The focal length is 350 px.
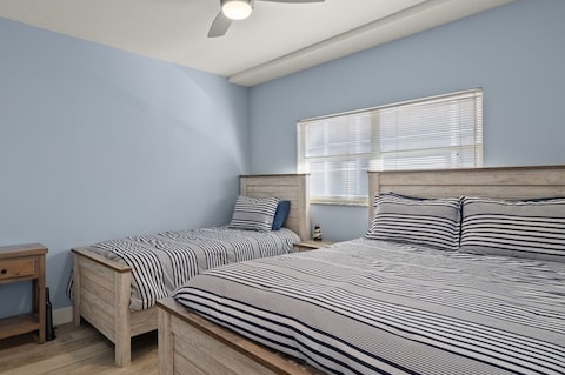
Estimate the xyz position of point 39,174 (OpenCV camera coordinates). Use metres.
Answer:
(-2.04, -0.11, 2.75)

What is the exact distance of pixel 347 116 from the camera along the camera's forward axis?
360cm

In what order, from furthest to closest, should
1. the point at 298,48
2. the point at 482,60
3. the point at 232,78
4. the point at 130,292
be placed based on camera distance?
the point at 232,78, the point at 298,48, the point at 482,60, the point at 130,292

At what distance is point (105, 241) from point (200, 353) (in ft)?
6.96

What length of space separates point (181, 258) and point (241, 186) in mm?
1901

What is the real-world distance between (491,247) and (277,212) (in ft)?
6.69

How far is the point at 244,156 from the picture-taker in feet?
14.7

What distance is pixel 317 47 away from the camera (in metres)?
3.31

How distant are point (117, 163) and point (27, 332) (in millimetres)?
1558

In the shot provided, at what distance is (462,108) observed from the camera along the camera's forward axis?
9.44ft

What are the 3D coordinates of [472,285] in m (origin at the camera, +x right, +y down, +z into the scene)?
(0.75, 0.39, 1.47)

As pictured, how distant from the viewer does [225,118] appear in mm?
4252

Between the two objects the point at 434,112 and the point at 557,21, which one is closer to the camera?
the point at 557,21

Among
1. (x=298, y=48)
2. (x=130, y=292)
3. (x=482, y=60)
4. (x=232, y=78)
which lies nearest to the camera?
(x=130, y=292)

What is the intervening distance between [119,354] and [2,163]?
1.74 m

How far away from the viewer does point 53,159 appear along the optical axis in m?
2.83

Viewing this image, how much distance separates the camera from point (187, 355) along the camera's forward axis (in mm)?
1465

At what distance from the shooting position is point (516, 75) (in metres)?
2.58

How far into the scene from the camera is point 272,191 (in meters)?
4.03

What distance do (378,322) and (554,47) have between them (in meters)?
2.40

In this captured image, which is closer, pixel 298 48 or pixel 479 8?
pixel 479 8

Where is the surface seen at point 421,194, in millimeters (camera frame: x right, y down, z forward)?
(1095, 56, 2878)
